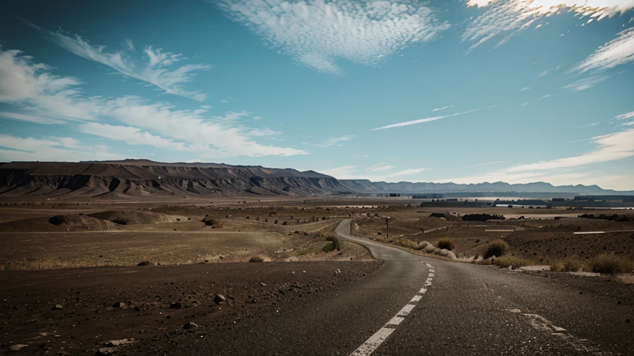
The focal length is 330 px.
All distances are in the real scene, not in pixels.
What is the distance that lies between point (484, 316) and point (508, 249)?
1537 inches

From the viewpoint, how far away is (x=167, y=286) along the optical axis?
11.5 metres

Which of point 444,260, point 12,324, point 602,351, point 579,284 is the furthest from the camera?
point 444,260

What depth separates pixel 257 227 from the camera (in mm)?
66886

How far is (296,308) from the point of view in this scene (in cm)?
772

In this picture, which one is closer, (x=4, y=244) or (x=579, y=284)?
(x=579, y=284)

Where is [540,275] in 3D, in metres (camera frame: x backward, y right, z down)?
(-12.25, 8.27, 3.63)

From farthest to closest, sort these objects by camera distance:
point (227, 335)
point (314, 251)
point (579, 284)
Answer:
point (314, 251)
point (579, 284)
point (227, 335)

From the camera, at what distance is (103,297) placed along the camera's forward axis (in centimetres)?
1008

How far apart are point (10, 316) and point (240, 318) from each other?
594 centimetres

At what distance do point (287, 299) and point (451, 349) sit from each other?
5.03 m

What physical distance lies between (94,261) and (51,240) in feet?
34.3

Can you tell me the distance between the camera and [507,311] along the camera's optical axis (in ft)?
22.9

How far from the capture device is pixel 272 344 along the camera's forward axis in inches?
206

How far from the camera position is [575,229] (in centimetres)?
5757

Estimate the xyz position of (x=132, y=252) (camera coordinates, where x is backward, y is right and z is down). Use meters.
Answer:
(-30.03, -16.28, 6.63)

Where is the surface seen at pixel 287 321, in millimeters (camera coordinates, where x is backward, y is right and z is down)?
(-6547, -574, 2803)

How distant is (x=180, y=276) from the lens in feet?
46.7

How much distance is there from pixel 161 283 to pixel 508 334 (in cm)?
1122

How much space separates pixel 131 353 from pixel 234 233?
45.8 m

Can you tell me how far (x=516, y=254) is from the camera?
36581mm

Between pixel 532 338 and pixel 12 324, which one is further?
pixel 12 324

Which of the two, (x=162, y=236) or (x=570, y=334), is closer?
(x=570, y=334)
